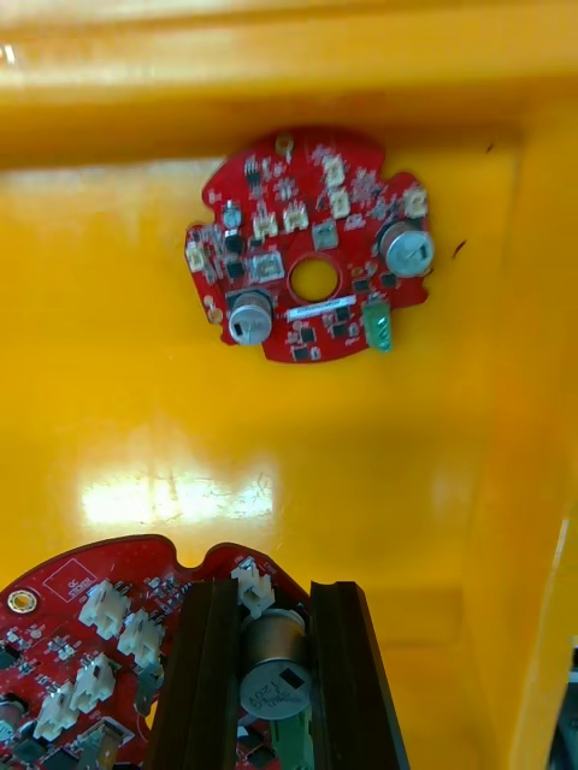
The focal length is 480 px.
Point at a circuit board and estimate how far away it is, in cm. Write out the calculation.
Position in the image: (267, 209)
Opposite edges: (185, 256), (428, 234)
Span in pixels = √((428 - 185)² + (256 - 234)²) = 244 px
True span ≈ 8.6 cm
Distance = focal length · true span / span in pixels = 480 · 8.6 / 244 = 16.9 cm
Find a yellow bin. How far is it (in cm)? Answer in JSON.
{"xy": [454, 485], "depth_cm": 22.9}
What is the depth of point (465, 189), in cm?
17.6
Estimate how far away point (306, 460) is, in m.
0.226
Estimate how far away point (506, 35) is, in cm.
10.4
